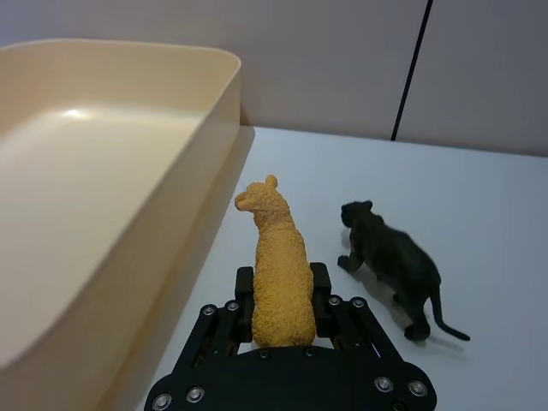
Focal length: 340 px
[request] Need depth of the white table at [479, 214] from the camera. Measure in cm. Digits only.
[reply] 29.5
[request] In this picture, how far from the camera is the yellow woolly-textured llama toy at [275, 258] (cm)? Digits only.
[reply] 16.1
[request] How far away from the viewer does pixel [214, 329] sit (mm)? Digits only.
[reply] 142
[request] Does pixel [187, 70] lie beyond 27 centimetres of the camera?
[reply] Yes.
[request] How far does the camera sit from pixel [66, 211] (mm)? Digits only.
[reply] 291
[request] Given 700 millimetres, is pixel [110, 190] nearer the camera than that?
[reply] Yes.
